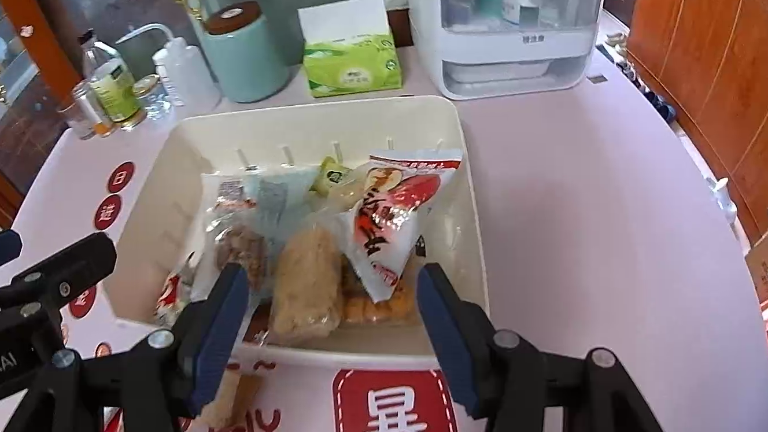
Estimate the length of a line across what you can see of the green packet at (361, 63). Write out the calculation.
True size ≈ 12.4 cm
Endpoints: (305, 70), (398, 59)
Apparent size = sqrt((398 - 305)^2 + (70 - 59)^2) = 94 px
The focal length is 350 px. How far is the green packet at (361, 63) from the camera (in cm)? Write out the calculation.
Depth = focal length * true size / apparent size = 350 * 12.4 / 94 = 46.2 cm
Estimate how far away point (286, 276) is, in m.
0.260
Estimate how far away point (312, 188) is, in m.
0.364
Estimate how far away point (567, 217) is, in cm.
30.6
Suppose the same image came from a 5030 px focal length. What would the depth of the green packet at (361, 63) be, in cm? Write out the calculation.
Depth = focal length * true size / apparent size = 5030 * 12.4 / 94 = 663.5 cm
